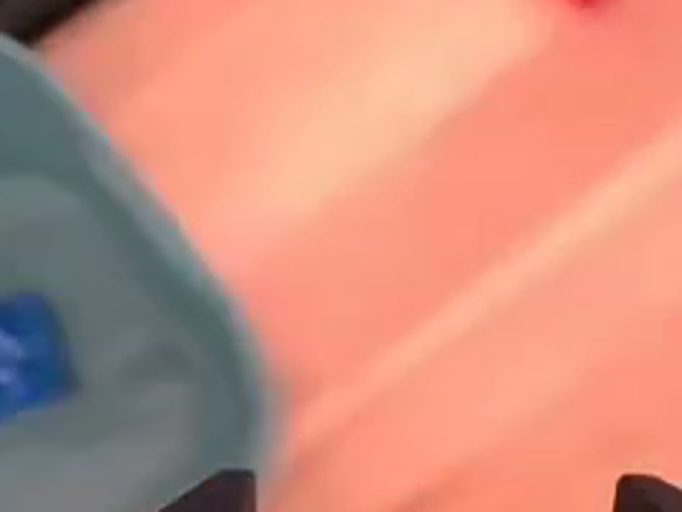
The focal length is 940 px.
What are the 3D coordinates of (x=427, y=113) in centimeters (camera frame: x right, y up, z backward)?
(2.8, 4.5, -30.9)

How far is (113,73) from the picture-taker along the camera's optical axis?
0.31 metres

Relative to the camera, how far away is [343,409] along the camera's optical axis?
11.35 inches

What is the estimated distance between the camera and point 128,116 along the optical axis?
1.007 feet

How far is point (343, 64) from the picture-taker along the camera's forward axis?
1.023 ft

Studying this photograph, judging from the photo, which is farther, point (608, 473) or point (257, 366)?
point (608, 473)

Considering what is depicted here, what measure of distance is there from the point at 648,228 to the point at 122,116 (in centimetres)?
17.3

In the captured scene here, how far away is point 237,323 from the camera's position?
0.710ft

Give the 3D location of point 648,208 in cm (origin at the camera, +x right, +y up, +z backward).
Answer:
(9.9, 1.5, -30.4)

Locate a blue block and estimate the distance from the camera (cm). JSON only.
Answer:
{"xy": [4, 355], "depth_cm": 26.8}

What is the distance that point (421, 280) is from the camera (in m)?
0.30

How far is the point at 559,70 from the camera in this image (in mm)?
313

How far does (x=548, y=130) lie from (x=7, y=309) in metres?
0.18

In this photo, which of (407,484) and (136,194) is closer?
(136,194)

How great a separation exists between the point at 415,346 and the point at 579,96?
99 millimetres

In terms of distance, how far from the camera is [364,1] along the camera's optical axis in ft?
1.04

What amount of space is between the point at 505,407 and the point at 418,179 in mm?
78

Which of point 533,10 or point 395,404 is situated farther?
point 533,10
